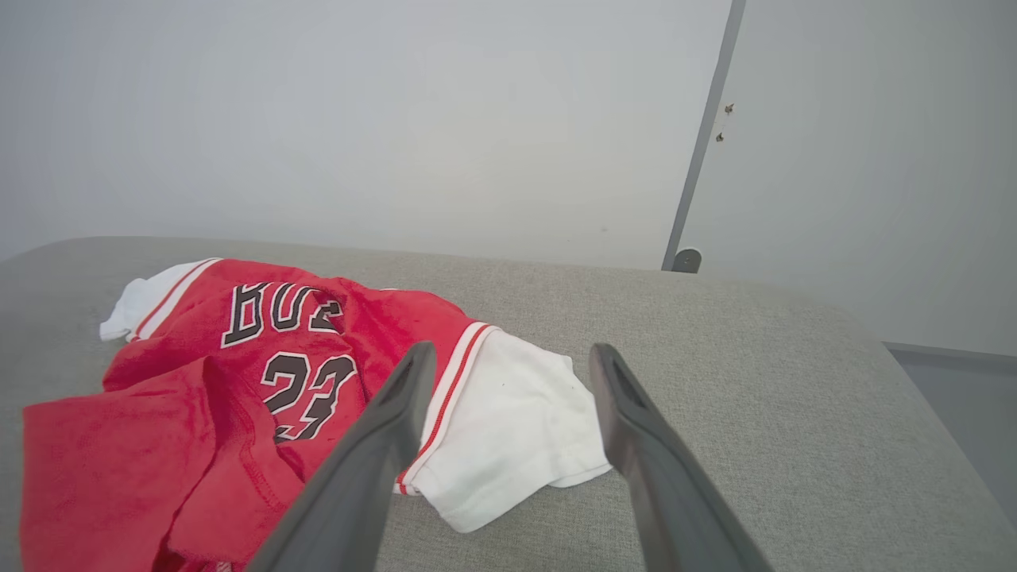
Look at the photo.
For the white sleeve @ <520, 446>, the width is 3.5 inches.
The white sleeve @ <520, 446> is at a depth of 9.1 inches.
